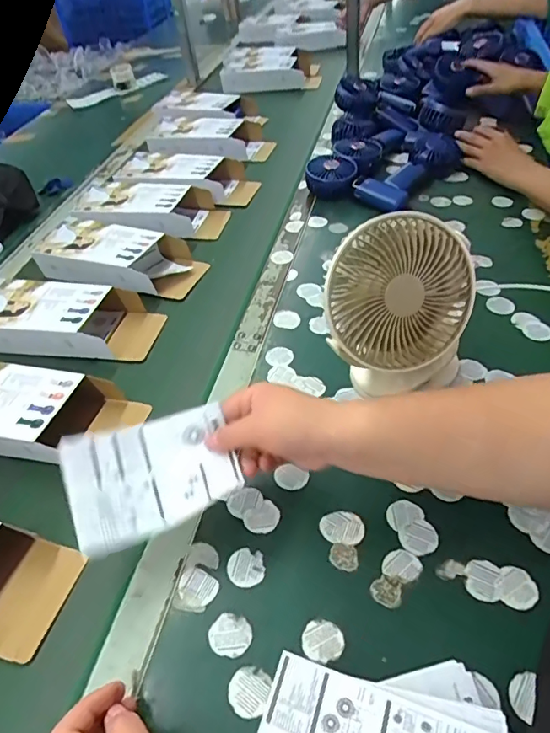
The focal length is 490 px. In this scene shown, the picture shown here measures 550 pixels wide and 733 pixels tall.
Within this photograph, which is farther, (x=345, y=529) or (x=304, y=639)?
(x=345, y=529)

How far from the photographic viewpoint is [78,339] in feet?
1.931

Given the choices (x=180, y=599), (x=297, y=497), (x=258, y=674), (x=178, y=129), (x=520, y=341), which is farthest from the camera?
(x=178, y=129)

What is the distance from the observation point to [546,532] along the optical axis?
1.405 ft

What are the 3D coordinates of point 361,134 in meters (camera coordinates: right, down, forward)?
(0.157, -0.421, 0.884)

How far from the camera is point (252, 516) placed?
0.456 m

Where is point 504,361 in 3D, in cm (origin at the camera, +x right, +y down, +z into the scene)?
(29.1, -0.7, 61.9)

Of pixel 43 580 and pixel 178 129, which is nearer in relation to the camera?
pixel 43 580

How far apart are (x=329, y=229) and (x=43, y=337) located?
0.439 metres

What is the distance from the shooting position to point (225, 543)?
1.445 ft

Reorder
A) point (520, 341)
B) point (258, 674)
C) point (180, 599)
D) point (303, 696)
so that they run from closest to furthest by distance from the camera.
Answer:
point (303, 696) → point (258, 674) → point (180, 599) → point (520, 341)

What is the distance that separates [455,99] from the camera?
93.6 cm

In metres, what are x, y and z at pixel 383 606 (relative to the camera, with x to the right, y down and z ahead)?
(0.088, 0.196, 0.398)

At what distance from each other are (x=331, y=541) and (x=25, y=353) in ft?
1.456

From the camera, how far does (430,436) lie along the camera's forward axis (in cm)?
38.1

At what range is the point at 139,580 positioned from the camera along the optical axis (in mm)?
418

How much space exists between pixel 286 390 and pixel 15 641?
30.3cm

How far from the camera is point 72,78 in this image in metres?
1.962

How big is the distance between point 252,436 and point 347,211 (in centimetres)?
49.3

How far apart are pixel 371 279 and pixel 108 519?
33.3cm

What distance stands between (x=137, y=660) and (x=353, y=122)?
0.886 metres

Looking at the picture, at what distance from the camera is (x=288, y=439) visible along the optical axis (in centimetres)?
39.8

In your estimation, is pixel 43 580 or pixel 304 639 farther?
pixel 43 580
